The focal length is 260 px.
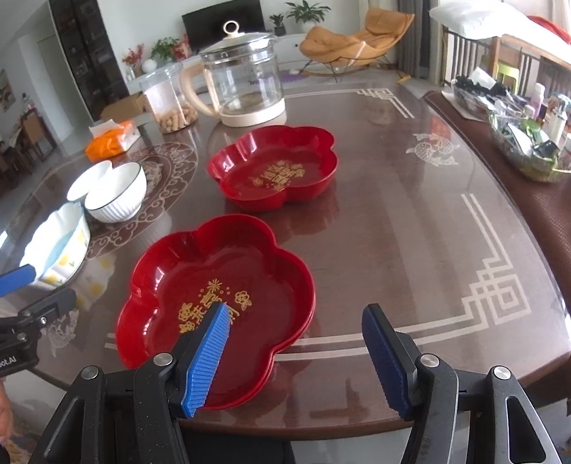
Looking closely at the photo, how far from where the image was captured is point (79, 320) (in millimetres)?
262

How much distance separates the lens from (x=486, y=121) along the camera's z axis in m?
0.546

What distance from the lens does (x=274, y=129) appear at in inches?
15.75

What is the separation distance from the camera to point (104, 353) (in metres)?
0.229

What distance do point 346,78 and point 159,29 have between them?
221.4 centimetres

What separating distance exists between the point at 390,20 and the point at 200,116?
6.362ft

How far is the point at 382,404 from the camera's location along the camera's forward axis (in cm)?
16.8

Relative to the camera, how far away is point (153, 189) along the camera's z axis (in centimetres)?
41.8

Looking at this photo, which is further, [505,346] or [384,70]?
[384,70]

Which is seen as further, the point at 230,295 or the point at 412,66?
the point at 412,66

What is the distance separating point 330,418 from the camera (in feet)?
0.553

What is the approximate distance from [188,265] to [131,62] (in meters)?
3.421

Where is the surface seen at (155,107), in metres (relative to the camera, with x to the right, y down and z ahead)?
(-0.309, -0.296, 0.525)

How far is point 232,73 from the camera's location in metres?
0.436

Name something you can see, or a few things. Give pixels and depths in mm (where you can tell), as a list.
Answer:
- small white bowl [88,179]: 423 mm
- cluttered sideboard [532,138]
- scalloped blue-and-white bowl [58,244]
- glass kettle [244,78]

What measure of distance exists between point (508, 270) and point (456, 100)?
2.201ft

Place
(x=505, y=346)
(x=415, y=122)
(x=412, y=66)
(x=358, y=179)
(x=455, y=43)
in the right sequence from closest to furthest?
(x=505, y=346)
(x=358, y=179)
(x=415, y=122)
(x=455, y=43)
(x=412, y=66)

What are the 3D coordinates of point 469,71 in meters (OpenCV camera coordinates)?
(1.363, -1.223, 1.357)
